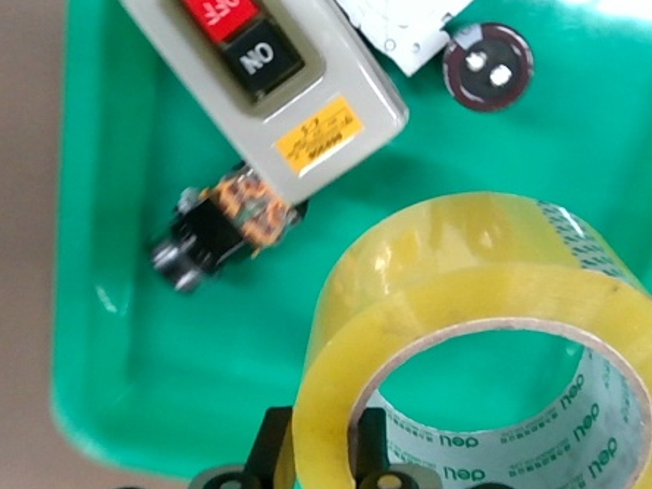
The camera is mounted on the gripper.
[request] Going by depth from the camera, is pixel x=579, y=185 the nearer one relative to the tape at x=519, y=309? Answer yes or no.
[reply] no
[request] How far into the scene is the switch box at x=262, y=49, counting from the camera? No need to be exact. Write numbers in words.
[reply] seven inches
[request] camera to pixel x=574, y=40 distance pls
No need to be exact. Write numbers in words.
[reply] nine inches
